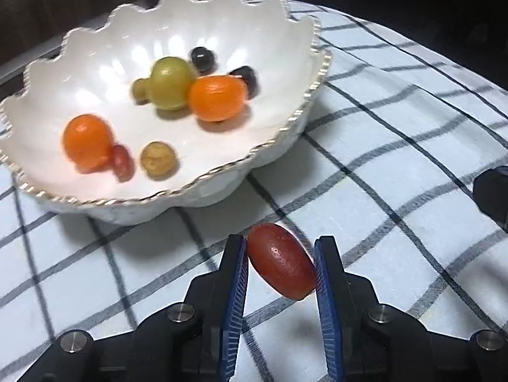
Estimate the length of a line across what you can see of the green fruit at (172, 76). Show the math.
Actual size ≈ 4.6 cm
Edge pixels: (161, 109), (179, 57)
Size in pixels = √((179 − 161)² + (109 − 57)²) = 55 px
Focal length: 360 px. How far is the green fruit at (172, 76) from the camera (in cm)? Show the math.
Distance = focal length × actual size ÷ size in pixels = 360 × 4.6 ÷ 55 = 30.1 cm
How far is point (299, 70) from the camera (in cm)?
29.1
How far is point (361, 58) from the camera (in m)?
0.357
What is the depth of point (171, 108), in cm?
29.2
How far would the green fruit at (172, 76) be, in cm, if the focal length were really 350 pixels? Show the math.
Distance = focal length × actual size ÷ size in pixels = 350 × 4.6 ÷ 55 = 29.3 cm
